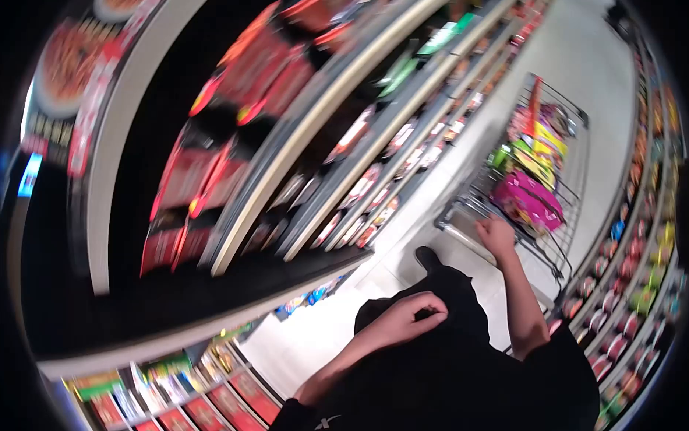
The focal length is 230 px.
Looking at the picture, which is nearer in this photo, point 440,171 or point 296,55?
point 296,55

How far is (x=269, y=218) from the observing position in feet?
1.877

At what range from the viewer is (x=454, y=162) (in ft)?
4.319

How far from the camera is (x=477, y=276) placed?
1.432m

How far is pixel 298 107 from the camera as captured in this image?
357mm

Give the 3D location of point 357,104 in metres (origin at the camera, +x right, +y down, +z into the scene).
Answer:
(0.032, -0.281, 0.529)

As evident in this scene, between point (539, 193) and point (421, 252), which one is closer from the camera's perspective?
point (539, 193)

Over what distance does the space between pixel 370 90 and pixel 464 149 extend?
104.1 centimetres

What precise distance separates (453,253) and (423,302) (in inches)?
47.10

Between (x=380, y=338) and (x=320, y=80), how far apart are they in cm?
46.8

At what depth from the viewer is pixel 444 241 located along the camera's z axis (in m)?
1.403

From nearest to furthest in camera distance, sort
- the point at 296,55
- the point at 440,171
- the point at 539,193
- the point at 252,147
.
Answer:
the point at 296,55 < the point at 252,147 < the point at 539,193 < the point at 440,171

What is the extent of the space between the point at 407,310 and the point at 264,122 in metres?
0.402

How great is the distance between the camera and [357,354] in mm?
371

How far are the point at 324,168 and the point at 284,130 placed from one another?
290mm

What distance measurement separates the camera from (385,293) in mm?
1557

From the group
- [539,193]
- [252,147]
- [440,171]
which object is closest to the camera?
[252,147]

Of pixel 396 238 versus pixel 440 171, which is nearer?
pixel 440 171

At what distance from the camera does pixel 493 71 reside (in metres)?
0.908

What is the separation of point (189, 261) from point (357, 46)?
0.536 meters

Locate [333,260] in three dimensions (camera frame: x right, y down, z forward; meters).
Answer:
(-0.053, 0.214, 1.073)

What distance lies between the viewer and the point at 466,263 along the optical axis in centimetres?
141.4

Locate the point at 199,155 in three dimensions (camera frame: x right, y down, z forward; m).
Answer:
(-0.212, -0.087, 0.275)
